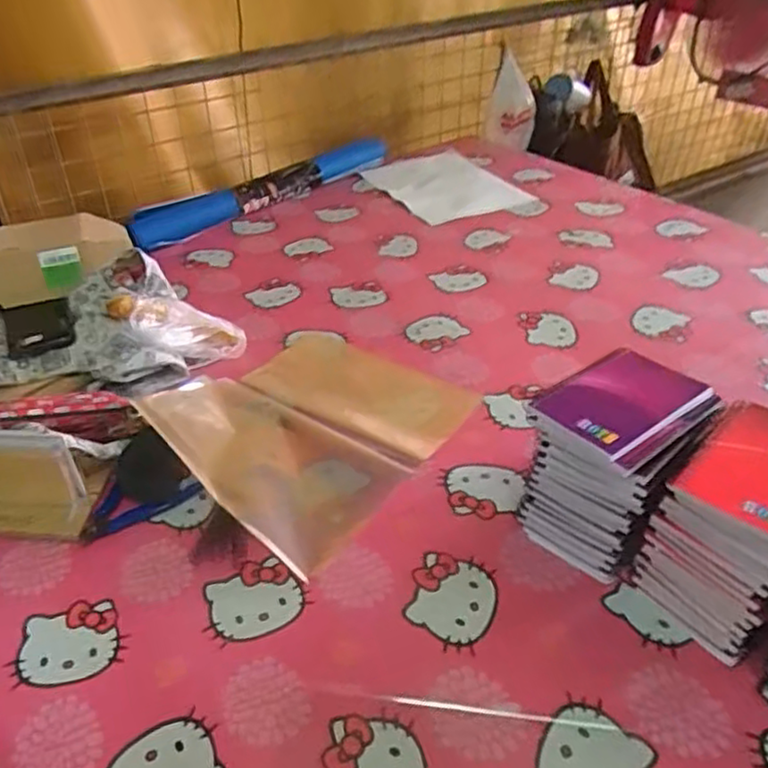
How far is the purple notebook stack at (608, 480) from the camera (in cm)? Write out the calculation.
Edges: (655, 361), (541, 547)
True size ~ 18.9 cm
Size in pixels = sqrt((655 - 541)**2 + (547 - 361)**2) = 218 px
Focal length ~ 670 px
Distance from the camera = focal length * true size / size in pixels = 670 * 18.9 / 218 = 58.1 cm
